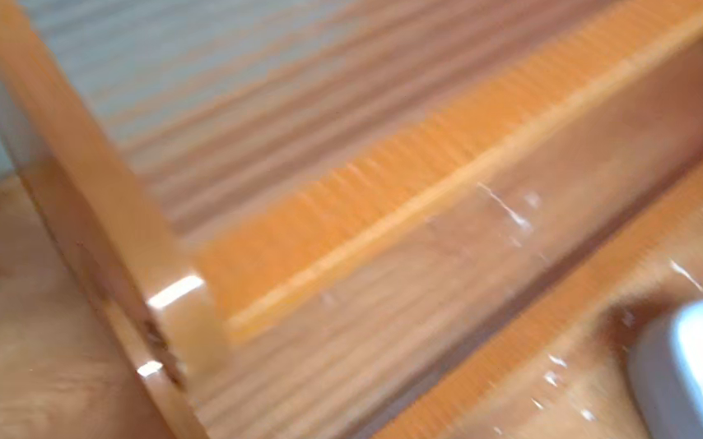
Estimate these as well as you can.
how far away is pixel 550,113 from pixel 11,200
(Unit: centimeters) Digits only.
27.1
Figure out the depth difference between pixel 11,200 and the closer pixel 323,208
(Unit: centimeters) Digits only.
16.2
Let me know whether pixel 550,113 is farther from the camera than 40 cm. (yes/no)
No
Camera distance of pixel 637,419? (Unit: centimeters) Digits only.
28.7
